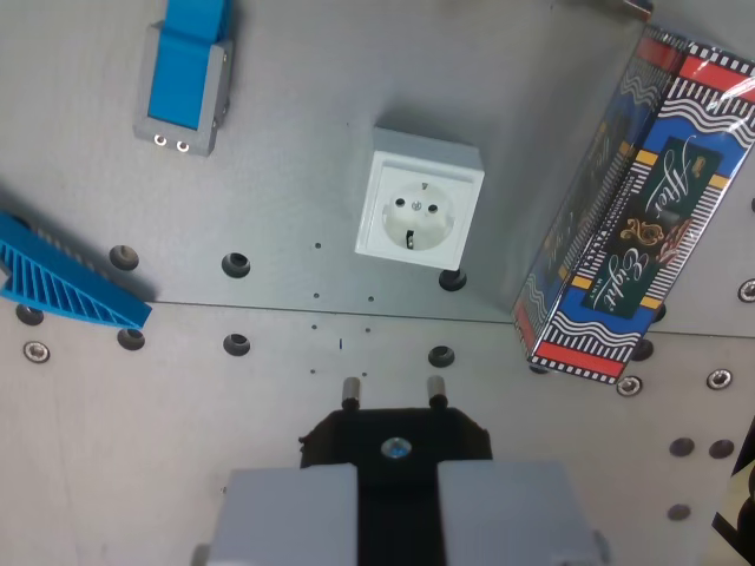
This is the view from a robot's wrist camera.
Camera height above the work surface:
0.416 meters
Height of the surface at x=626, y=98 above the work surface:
0.023 meters
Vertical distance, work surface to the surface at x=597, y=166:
0.028 meters
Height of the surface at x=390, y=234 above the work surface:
0.046 meters
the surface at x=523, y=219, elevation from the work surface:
0.000 meters
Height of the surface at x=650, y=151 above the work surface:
0.059 meters
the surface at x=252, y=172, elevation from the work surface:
0.000 meters
